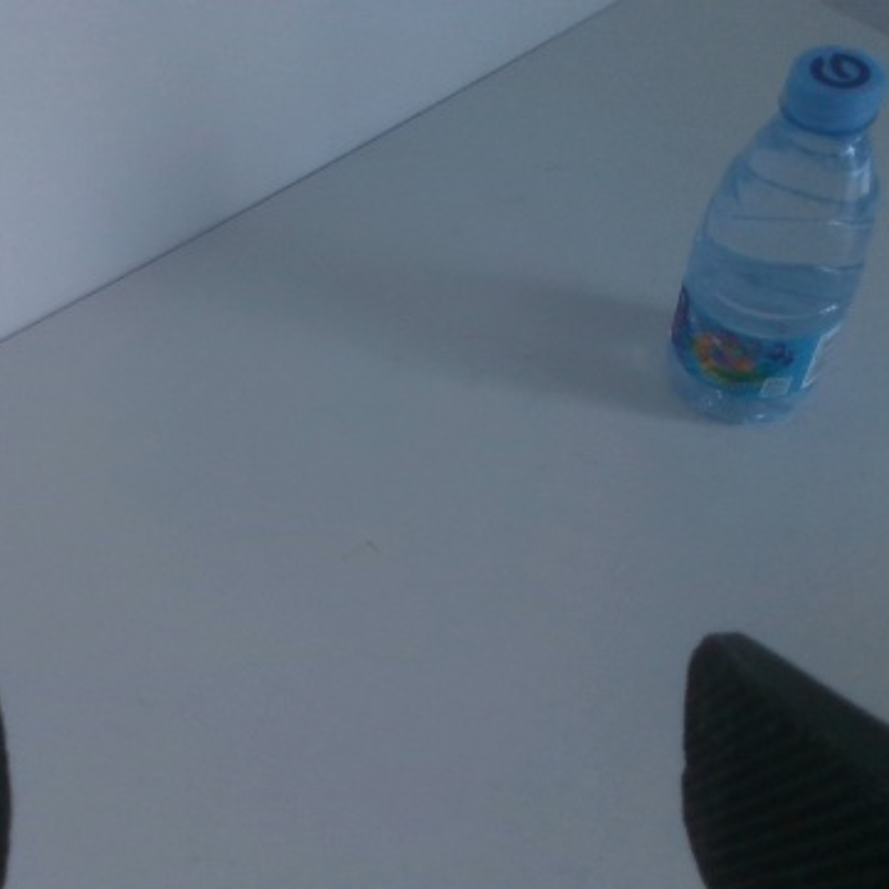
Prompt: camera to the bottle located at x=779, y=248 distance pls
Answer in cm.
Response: I'd estimate 42.1 cm.

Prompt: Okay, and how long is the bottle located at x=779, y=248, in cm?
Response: Approximately 16.0 cm.

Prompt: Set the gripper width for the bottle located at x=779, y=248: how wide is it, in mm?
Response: 63 mm

